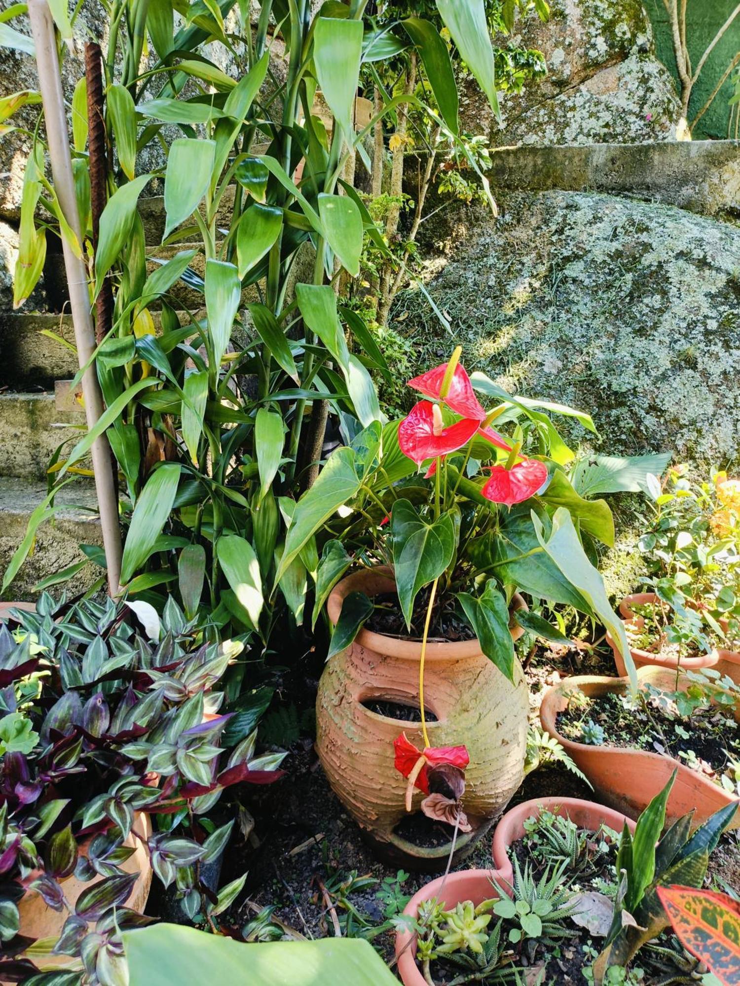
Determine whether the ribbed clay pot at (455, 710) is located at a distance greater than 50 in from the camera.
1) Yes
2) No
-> 2
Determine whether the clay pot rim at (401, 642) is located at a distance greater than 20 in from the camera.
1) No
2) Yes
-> 2
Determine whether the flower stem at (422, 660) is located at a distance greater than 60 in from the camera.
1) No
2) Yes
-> 1
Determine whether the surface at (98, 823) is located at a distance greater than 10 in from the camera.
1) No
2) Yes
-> 2
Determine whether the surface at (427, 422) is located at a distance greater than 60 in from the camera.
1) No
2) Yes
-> 1
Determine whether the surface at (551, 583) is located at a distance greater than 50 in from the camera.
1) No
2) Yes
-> 1
